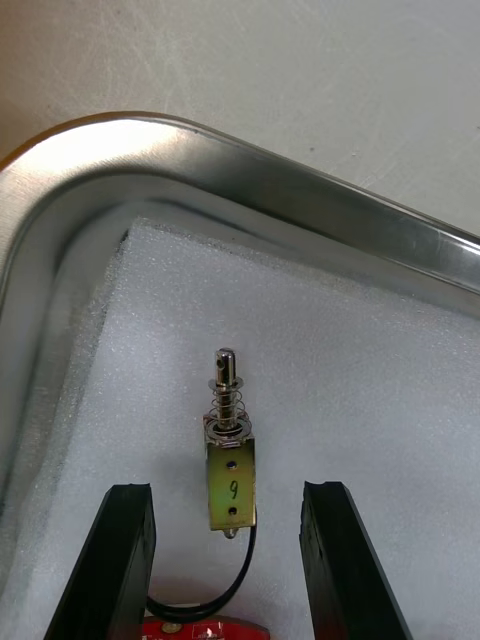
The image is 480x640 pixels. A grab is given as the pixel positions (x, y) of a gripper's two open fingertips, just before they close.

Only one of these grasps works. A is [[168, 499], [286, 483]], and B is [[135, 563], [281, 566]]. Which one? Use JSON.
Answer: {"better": "A", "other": "misses"}

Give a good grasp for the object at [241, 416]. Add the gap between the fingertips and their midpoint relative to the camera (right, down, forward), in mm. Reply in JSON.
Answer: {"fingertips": [[166, 444], [285, 435]], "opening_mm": 37, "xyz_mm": [-1, 40, 120]}

